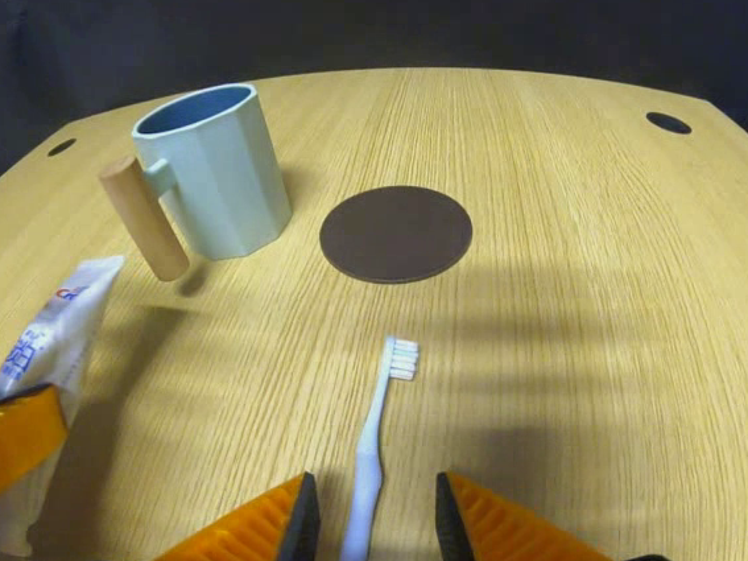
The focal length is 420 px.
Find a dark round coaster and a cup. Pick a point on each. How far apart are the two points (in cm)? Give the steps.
Dark round coaster: at (397, 230), depth ≈ 25.0 cm
Cup: at (203, 170), depth ≈ 20.3 cm
Difference in the image plane ≈ 11.1 cm
Depth difference = 25.0 − 20.3 = 4.7 cm
Straight-line distance = √(difference in the image plane² + depth difference²) = √(11.1² + 4.7²) = 12.1 cm
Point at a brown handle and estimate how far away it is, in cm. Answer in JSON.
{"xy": [133, 199], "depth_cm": 17.4}
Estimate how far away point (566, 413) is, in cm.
16.2
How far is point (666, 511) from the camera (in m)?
0.12
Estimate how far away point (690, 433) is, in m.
0.14
